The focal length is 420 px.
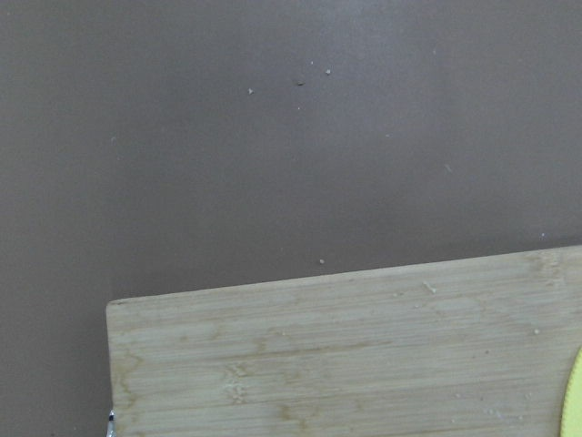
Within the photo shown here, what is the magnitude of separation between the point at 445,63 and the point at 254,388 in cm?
22.4

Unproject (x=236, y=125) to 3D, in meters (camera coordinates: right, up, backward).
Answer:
(-0.035, 0.059, -0.270)

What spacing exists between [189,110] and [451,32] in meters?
0.173

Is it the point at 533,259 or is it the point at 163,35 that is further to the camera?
the point at 163,35

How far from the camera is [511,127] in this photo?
0.827 feet

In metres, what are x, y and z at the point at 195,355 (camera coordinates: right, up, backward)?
(-0.055, -0.078, -0.239)

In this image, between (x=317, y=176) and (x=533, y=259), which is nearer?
(x=533, y=259)

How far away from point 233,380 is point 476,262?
14.9cm

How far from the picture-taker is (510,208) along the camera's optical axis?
24.7 cm

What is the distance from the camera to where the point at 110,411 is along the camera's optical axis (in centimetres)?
25.8

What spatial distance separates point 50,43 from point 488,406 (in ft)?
1.164

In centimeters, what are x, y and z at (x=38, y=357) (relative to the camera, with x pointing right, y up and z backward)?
(-16.2, -8.9, -26.7)

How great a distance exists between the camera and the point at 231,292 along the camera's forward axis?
0.241 metres

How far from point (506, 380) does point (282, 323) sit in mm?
122

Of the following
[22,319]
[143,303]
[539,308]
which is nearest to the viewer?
[539,308]

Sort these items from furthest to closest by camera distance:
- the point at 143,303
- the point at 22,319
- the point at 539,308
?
1. the point at 22,319
2. the point at 143,303
3. the point at 539,308

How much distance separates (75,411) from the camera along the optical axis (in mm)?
261

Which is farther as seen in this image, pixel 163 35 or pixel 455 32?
pixel 163 35

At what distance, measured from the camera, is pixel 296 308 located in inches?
9.30

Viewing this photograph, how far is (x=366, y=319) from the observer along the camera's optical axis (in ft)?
0.760

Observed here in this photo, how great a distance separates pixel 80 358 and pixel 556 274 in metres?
0.283

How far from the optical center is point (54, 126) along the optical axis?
283 mm

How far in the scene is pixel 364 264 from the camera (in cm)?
25.2
